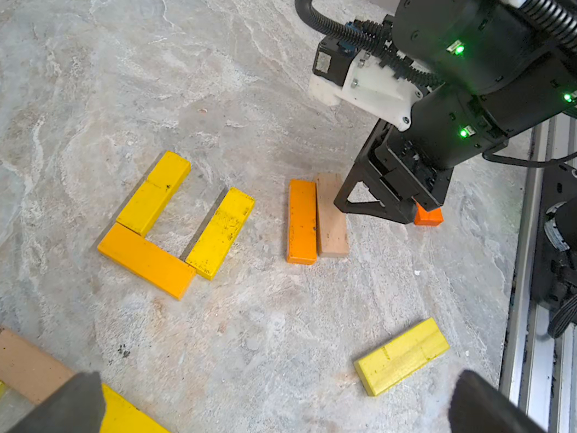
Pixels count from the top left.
Prompt: Would the gripper still be short of the yellow wooden bar near column 151, row 198 after advancing 14 inches in the direction it points? Yes or no?
Response: no

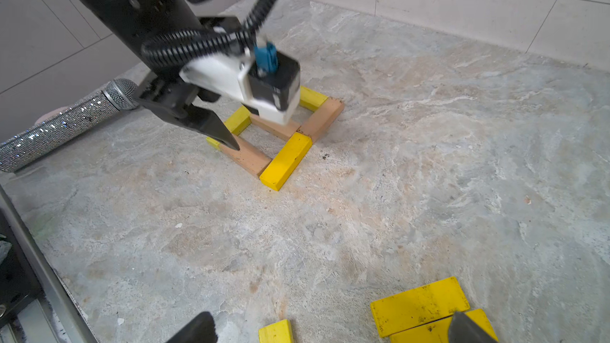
Prompt: Would the gripper still be short of the yellow block near column 434, row 301 after advancing 2 inches in the direction it points? Yes or no?
Response: yes

